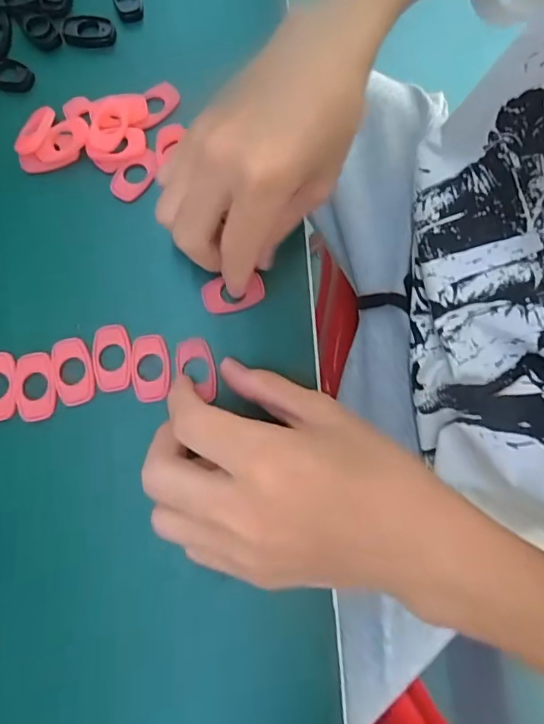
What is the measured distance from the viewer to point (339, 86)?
188 millimetres

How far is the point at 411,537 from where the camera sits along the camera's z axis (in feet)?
0.683

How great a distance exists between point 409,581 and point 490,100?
27.6 centimetres

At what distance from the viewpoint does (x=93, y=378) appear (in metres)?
0.245

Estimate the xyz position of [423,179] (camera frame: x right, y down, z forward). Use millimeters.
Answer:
(120, -154, 360)

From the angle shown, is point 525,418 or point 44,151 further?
point 525,418

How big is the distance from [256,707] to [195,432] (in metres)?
0.239

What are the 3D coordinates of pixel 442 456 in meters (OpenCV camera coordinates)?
(0.125, 0.053, 0.394)

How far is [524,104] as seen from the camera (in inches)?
10.86

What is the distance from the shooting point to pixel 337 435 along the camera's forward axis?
8.37 inches

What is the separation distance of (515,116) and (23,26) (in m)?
0.317

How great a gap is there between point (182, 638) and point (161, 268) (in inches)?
10.27

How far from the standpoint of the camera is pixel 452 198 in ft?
1.153

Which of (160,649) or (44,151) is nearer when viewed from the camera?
(44,151)

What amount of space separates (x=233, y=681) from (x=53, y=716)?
0.107 metres

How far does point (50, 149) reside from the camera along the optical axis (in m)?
0.241

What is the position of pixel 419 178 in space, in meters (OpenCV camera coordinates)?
(0.118, -0.156, 0.362)

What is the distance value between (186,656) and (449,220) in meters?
0.351

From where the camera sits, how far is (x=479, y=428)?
36.2 cm

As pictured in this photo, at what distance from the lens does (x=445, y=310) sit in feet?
1.180
